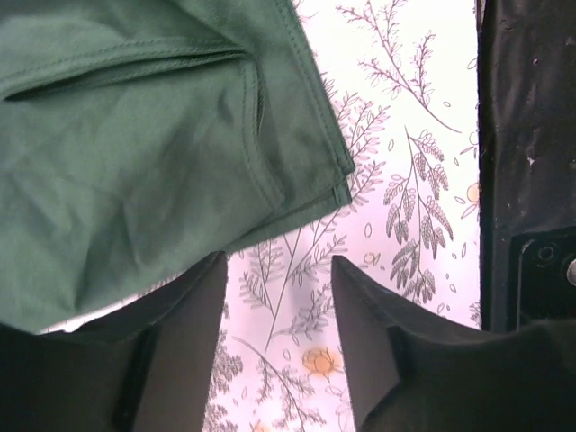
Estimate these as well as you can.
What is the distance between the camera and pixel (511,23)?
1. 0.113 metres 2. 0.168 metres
2
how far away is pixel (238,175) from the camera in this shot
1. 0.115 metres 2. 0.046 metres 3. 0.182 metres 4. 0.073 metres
3
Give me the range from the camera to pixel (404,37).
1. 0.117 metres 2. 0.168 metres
2
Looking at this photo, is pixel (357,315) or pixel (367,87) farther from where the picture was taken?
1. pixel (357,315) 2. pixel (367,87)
2
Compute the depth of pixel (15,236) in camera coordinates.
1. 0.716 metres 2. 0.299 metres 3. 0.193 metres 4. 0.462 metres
3
